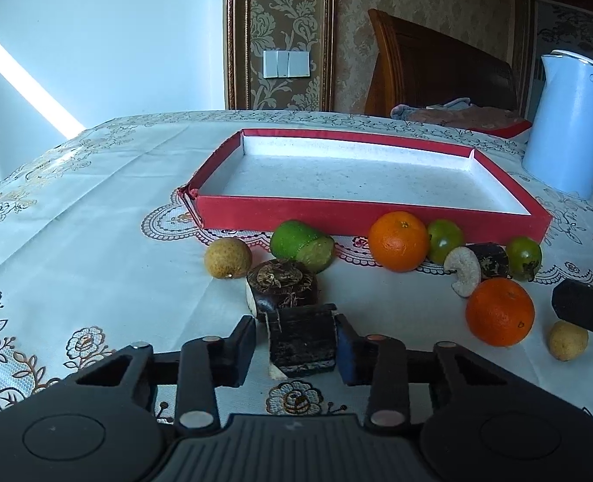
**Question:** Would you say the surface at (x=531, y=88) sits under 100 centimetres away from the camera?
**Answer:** no

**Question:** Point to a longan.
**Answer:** (x=227, y=257)

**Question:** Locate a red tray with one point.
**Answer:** (x=365, y=217)

